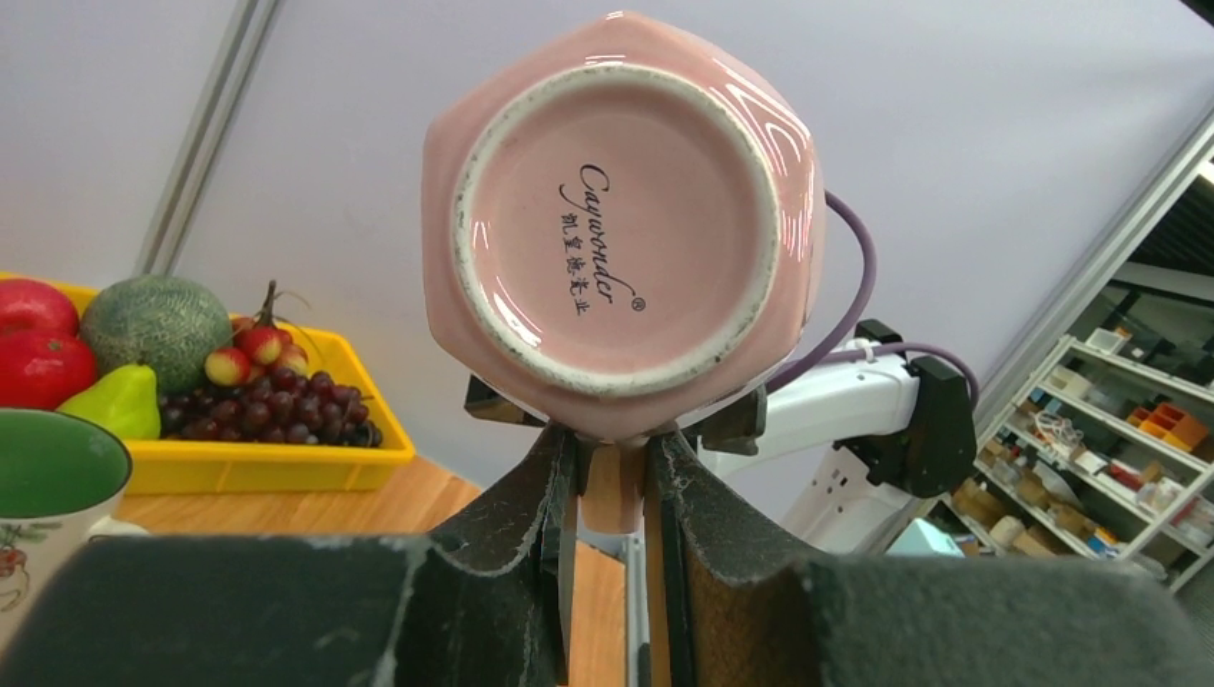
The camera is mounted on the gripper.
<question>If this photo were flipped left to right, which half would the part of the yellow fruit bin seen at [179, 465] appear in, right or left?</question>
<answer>right</answer>
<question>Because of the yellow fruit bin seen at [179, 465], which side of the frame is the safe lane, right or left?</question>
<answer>right</answer>
